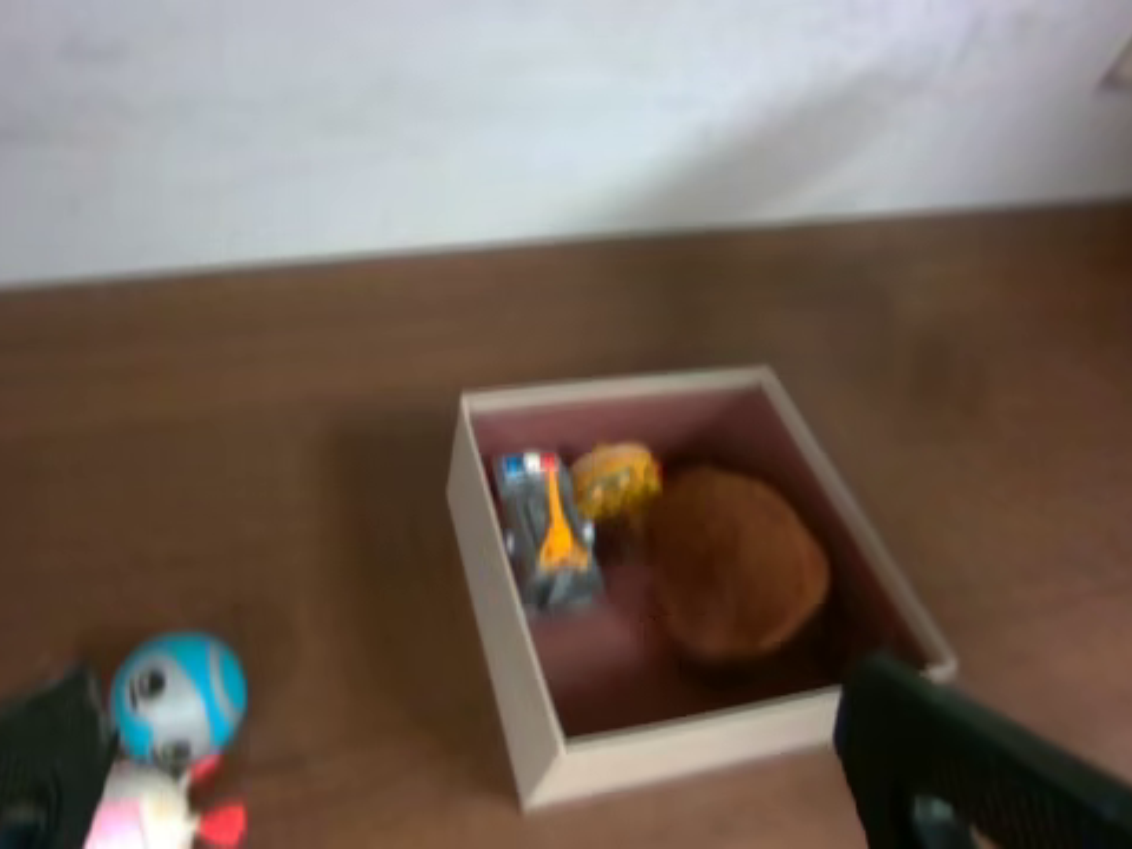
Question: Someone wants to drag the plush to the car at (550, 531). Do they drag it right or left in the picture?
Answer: left

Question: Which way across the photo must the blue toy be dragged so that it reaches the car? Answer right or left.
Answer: right

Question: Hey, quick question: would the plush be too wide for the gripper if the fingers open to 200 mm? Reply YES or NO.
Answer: NO

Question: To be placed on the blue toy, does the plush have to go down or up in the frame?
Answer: down

